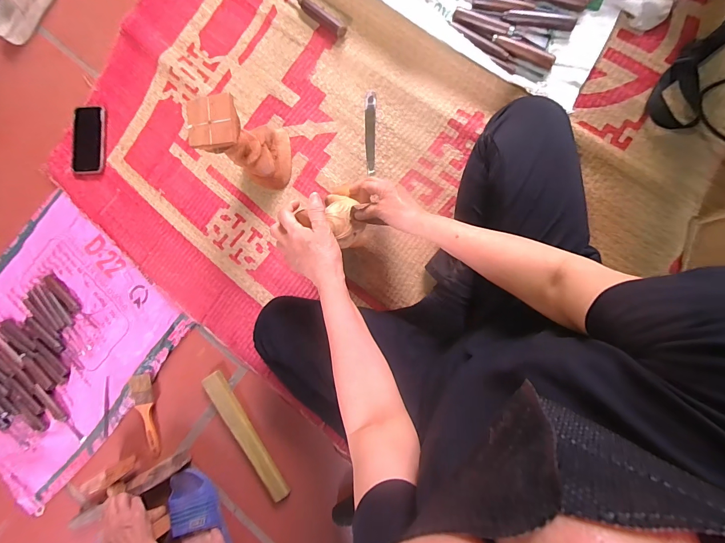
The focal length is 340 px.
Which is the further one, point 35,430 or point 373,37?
point 35,430

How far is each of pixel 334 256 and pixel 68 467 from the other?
2.572 feet

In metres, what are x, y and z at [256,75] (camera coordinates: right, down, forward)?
(-0.217, -0.402, 0.697)

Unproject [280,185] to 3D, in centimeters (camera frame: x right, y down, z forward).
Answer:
(-16.5, -17.2, 68.2)

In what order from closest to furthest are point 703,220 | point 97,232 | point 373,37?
point 703,220 → point 373,37 → point 97,232

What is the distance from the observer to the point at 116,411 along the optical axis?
2.355 feet

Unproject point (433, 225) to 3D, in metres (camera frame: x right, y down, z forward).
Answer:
(0.102, -0.067, 0.487)

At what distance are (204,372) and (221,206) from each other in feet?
1.12

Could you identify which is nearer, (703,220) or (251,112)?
(703,220)

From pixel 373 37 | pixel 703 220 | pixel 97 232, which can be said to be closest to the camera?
pixel 703 220

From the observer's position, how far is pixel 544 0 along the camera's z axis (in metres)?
0.59

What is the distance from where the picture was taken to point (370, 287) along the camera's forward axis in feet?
2.17

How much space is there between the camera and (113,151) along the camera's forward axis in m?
0.74

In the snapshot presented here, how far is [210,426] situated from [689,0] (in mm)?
1142

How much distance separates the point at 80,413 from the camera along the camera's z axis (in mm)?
729

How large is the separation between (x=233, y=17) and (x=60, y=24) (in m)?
0.42

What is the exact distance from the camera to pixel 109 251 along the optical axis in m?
0.74

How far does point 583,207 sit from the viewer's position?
0.50 metres

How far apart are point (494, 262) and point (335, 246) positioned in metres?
0.21

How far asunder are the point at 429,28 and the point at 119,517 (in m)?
1.01

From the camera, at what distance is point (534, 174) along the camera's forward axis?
1.560 ft

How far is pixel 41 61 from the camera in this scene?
82.3cm
